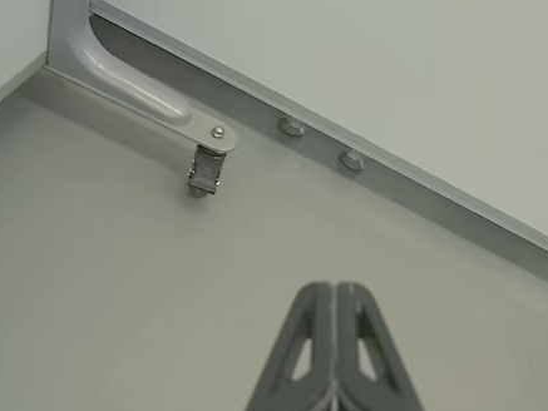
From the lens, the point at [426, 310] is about 70.3 cm away.
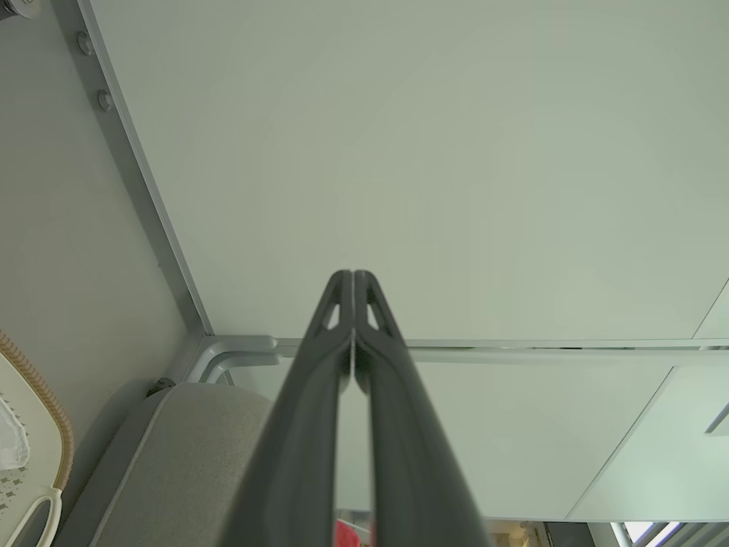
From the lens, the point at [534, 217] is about 68.0 cm away.
